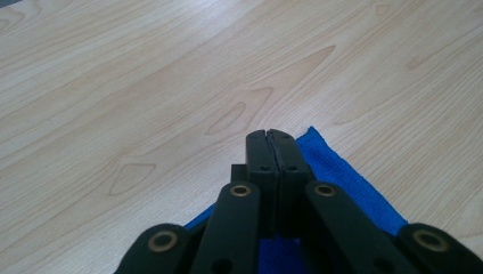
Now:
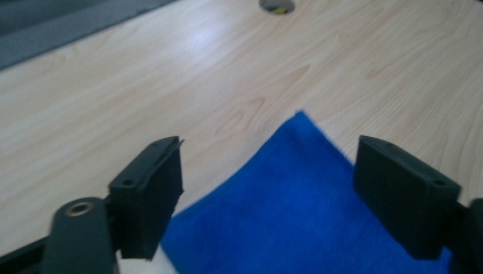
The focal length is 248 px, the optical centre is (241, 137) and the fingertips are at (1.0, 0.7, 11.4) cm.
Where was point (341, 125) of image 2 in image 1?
[368, 131]
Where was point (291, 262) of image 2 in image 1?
out of view
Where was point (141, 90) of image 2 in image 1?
[118, 67]
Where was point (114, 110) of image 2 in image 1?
[81, 92]
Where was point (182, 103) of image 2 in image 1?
[168, 87]
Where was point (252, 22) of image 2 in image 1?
out of view
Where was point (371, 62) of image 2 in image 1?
[415, 46]
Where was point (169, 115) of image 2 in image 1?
[150, 104]
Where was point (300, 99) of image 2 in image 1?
[318, 92]
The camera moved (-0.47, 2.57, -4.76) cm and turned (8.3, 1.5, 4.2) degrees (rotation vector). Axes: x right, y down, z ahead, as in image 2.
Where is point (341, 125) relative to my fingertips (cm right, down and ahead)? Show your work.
In image 1: (368, 131)
Lens distortion: small
With the camera's turn undone = (368, 131) rotated by (-8.3, -1.5, -4.2) degrees = (361, 158)
Shift in y = 158 - 125 = 33 px
Pixels from centre = 158 - 137 = 21 px
Depth = (focal length * move down - pixels from centre * move ahead) / shift = (248 * 2.57 - 21 * (-4.76)) / 33 = (637.36 - (-99.96)) / 33 = 737.32 / 33 = 22.3 cm
Right of the camera = (x - centre x) * depth / focal length = (341 - 241) * 22.3 / 248 = 9.0 cm
Down from the camera = (y - centre y) * depth / focal length = (125 - 137) * 22.3 / 248 = -1.1 cm
From the fingertips = (right, down, depth) - fingertips = (9.0, -1.1, 22.3) - (1.0, 0.7, 11.4) = (8.0, -1.8, 10.9) cm
Between the fingers? no
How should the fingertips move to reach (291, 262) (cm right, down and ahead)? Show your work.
In image 1: out of view, so can't triangulate
Estimated depth: about 16.1 cm
Right of the camera = (x - centre x) * depth / focal length = (291 - 241) * 16.1 / 248 = 3.2 cm
Down from the camera = (y - centre y) * depth / focal length = (262 - 137) * 16.1 / 248 = 8.1 cm
From the fingertips = (right, down, depth) - fingertips = (3.2, 8.1, 16.1) - (1.0, 0.7, 11.4) = (2.2, 7.4, 4.7) cm
Between the fingers? no
